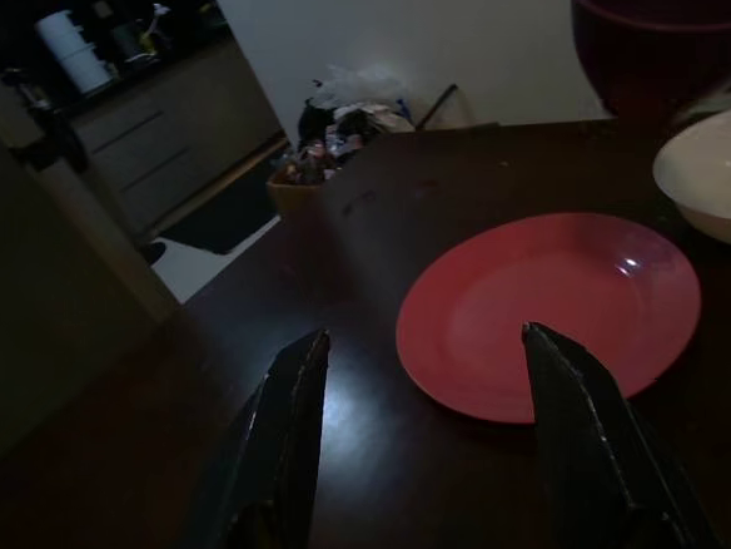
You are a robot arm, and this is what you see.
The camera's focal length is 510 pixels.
**Question:** Less than 50 centimeters between the lens and point 518,486? Reply YES or NO.
**Answer:** YES

**Question:** Roughly how far is point 621,543 from point 572,305 in the actual scene?
**Answer:** About 32.1 centimeters apart.

**Question:** What distance separates point 518,486 from point 446,515?
**Answer:** Around 4.3 centimeters.

**Question:** Of point 173,450 and point 339,142, which sits deeper in the scene?
**Answer:** Point 339,142 is further.

**Question:** Estimate depth: point 505,539.
**Answer:** Point 505,539 sits about 25.7 centimeters away.

